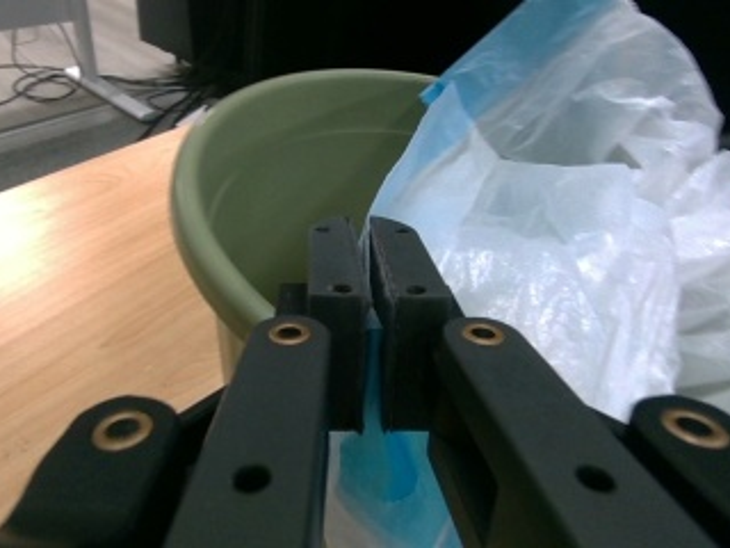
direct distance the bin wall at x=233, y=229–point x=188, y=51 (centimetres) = 193.5
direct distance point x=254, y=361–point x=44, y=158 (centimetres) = 178.0
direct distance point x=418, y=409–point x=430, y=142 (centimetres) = 11.3
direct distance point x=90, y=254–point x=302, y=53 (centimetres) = 144.9
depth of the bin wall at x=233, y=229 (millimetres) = 226
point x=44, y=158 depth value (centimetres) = 148.8
